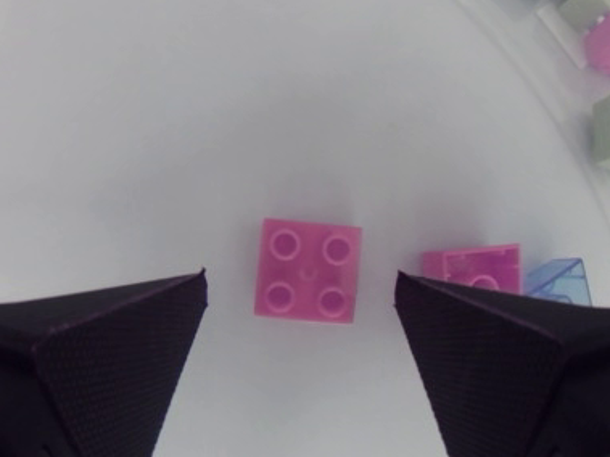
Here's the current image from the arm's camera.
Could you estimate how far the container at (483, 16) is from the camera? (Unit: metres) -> 0.140 m
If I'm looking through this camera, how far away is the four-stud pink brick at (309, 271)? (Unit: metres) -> 0.112 m
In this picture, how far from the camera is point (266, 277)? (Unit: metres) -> 0.112 m
